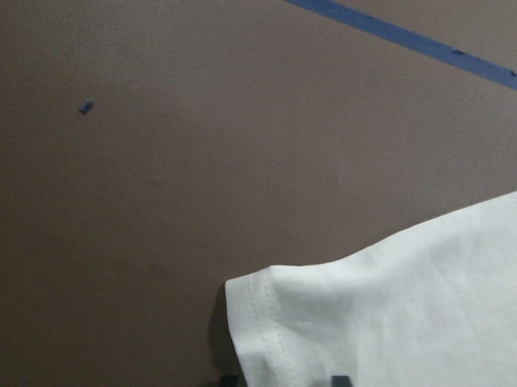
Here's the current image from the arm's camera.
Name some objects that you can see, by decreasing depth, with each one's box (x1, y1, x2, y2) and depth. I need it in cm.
blue tape strip: [285, 0, 517, 89]; 19.3 cm
small blue scrap: [79, 98, 94, 115]; 17.9 cm
white cloth: [225, 193, 517, 387]; 16.0 cm

